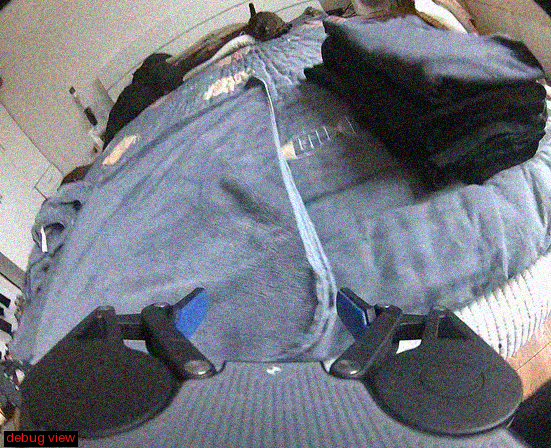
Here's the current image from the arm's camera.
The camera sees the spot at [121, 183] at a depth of 0.581 m.
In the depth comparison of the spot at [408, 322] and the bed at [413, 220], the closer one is the spot at [408, 322].
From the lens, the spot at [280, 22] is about 1.111 m away.
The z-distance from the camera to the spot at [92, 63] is 1.297 m.
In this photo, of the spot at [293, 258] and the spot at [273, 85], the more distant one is the spot at [273, 85].
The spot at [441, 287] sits 0.174 m from the camera.
